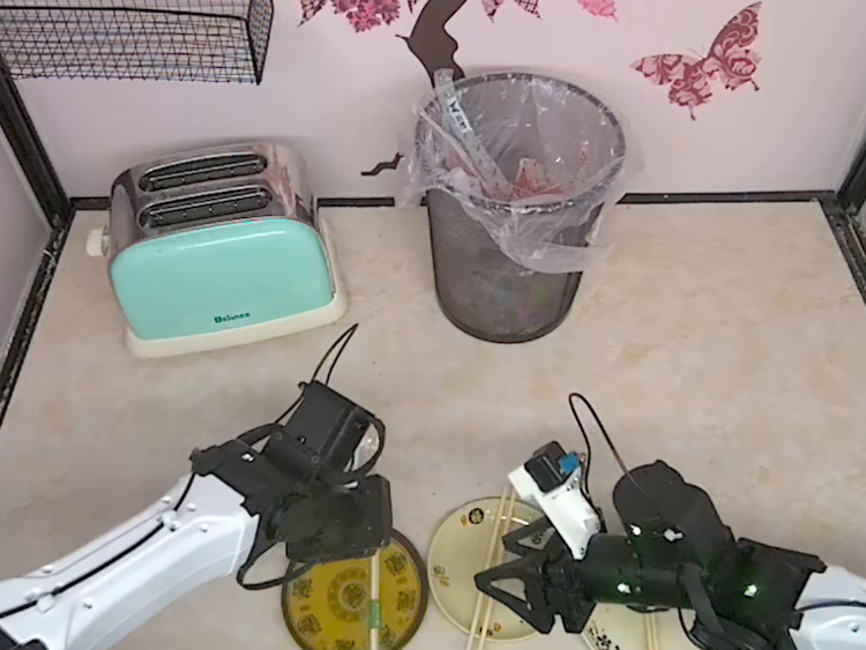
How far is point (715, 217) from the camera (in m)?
1.23
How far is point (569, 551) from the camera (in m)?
0.70
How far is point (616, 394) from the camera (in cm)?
103.2
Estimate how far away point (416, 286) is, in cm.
113.6
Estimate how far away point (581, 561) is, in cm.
70.8
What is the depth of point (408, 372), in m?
1.06
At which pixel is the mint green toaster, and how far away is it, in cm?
(216, 246), 94.2 cm
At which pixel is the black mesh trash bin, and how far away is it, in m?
(519, 172), 1.096 m
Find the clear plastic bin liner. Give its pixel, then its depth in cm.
(543, 158), 105.9 cm
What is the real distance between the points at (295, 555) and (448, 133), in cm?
49.1
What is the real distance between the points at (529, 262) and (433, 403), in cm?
23.5
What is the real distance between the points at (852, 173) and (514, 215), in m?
0.67
